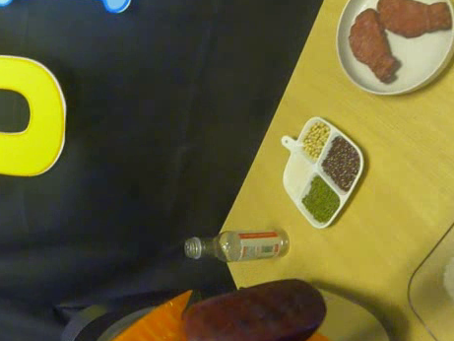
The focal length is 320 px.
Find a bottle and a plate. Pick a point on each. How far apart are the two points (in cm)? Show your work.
Bottle: pixel (238, 245), depth ≈ 58.2 cm
Plate: pixel (396, 32), depth ≈ 35.6 cm
Gap in the image plane ≈ 44.1 cm
Depth gap = 58.2 - 35.6 = 22.6 cm
Distance = √(gap in the image plane² + depth gap²) = √(44.1² + 22.6²) = 49.6 cm
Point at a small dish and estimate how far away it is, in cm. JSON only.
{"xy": [323, 170], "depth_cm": 51.2}
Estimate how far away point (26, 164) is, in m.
0.652
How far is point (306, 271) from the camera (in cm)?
54.8
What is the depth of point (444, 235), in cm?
29.9
